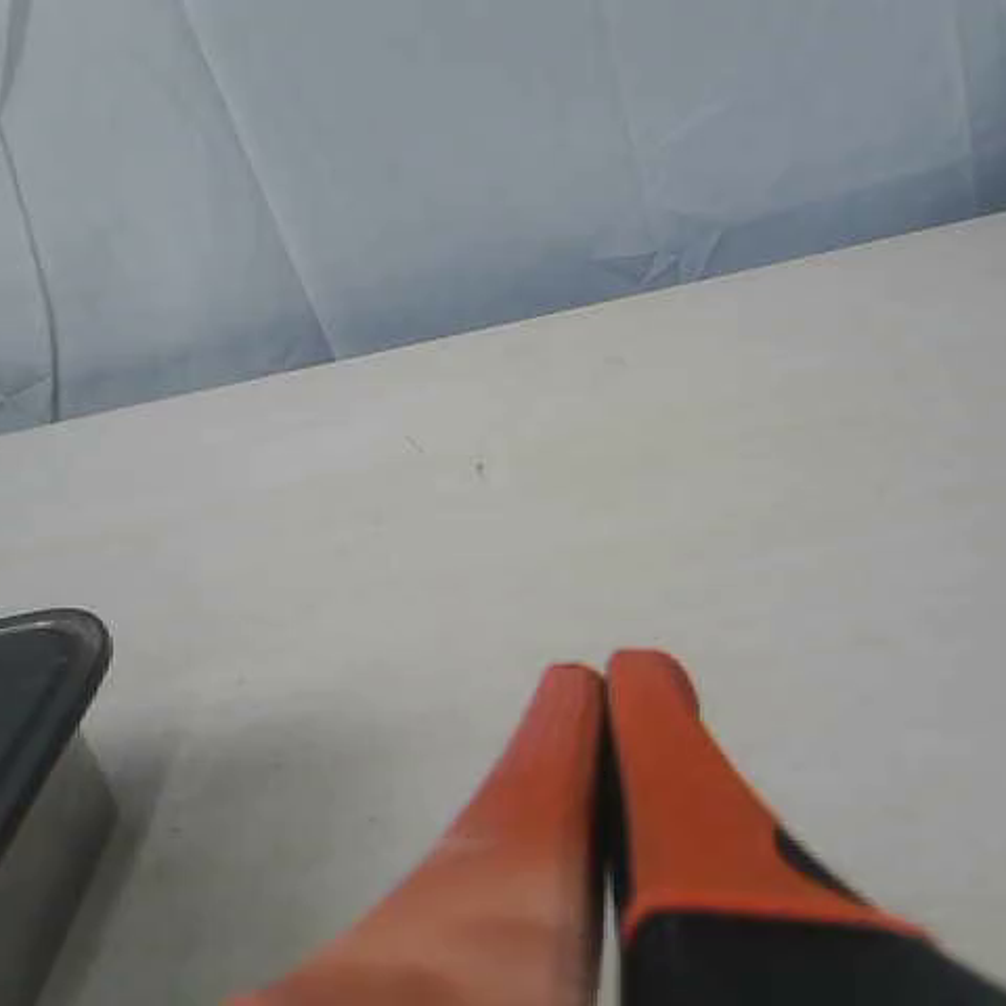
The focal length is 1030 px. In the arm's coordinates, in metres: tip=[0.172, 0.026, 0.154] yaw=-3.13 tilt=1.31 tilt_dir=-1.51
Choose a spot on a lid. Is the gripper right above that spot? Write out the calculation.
Lid: pixel (7, 703)
Going straight down, the gripper lands: below the picture
Error right in the picture ~ -0.206 m
Error up in the picture ~ 0.140 m
Picture right, in the arm's axes = (cos(yaw), sin(yaw)) = (cos(-3.13), sin(-3.13)) = (-1.000, -0.012)
Picture up, in the arm's axes = (-sin(yaw), cos(yaw)) = (0.012, -1.000)
Move = error right * picture right + error up * picture up = -0.206 * (-1.000, -0.012) + 0.140 * (0.012, -1.000) = (0.208, -0.138) m
New position = tip + move = (0.172, 0.026) + (0.208, -0.138) = (0.380, -0.112) m
Distance to move = sqrt(0.208**2 + (-0.138)**2) = 0.250 m
Lined up (within 0.02 m)? 0.250 >= 0.02, so no
